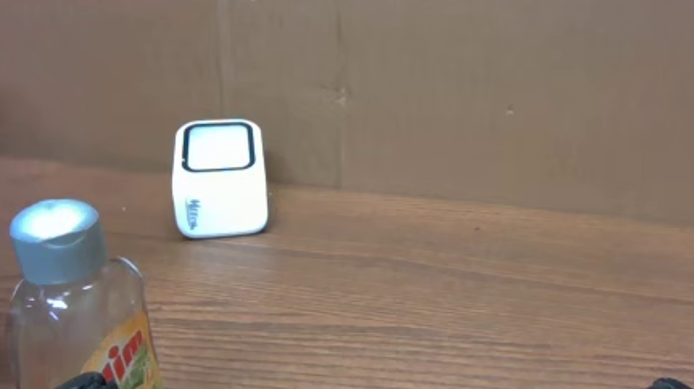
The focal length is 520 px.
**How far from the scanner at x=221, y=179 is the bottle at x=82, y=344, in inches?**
12 inches.

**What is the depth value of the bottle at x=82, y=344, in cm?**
22 centimeters.

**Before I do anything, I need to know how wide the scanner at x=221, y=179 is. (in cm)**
9 centimeters.

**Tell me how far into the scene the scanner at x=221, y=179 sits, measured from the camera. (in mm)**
511 millimeters.

